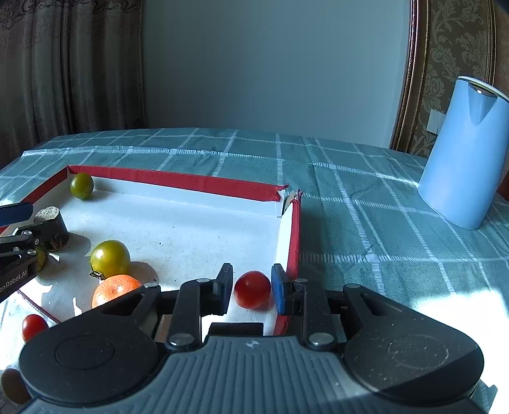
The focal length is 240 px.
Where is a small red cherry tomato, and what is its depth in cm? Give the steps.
Position in the image: (252, 289)
Edge pixels: (252, 270), (252, 310)
Size in the image = 310 - 270 = 40 px
Real size ~ 2.5 cm
Distance = focal length * real size / size in the image = 240 * 2.5 / 40 = 15.0 cm
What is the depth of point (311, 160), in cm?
40.2
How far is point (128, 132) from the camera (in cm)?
49.8
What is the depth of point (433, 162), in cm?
31.2
